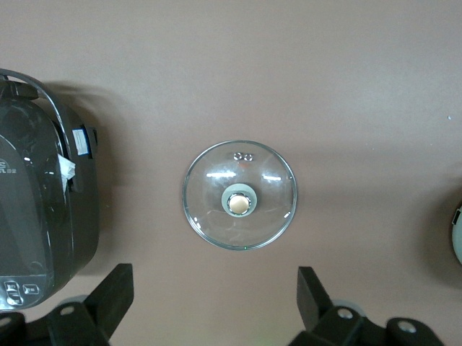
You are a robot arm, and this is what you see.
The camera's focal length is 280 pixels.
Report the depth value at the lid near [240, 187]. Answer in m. 0.558 meters
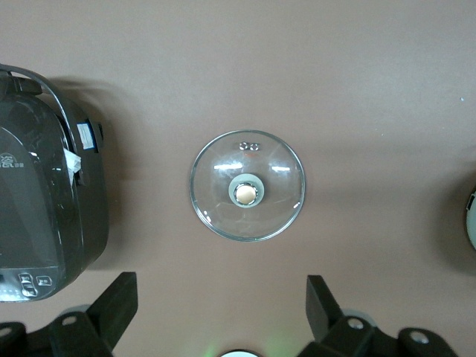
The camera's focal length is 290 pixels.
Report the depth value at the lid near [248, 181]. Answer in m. 0.563 meters
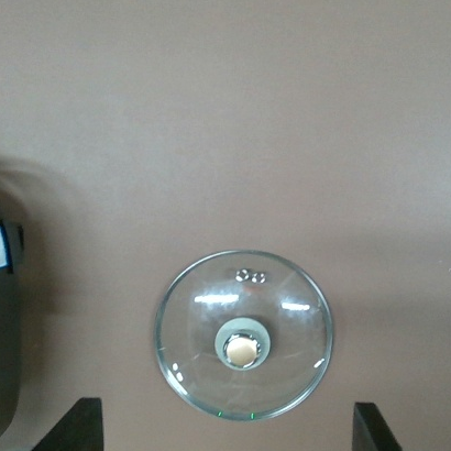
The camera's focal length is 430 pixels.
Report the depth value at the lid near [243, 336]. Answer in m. 0.530 meters
